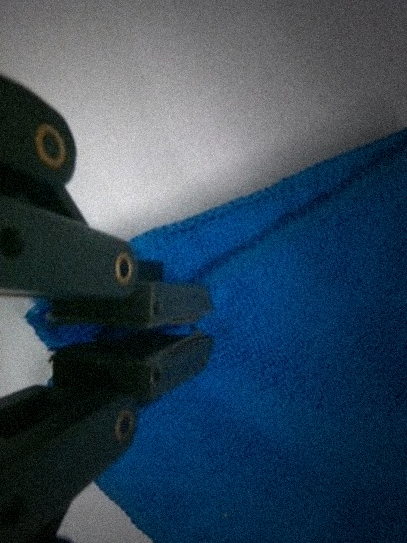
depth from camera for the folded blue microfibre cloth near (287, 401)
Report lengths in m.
0.12 metres
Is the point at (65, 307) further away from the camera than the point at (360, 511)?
no
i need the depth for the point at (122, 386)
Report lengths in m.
0.07 metres
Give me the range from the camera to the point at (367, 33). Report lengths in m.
0.13 metres
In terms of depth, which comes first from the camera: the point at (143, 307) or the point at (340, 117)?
the point at (143, 307)
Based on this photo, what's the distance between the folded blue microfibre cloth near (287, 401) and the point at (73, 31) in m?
0.13 metres
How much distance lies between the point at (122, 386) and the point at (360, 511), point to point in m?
0.12 metres
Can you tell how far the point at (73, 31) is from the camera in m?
0.10 metres
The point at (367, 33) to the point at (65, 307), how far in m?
0.13 metres
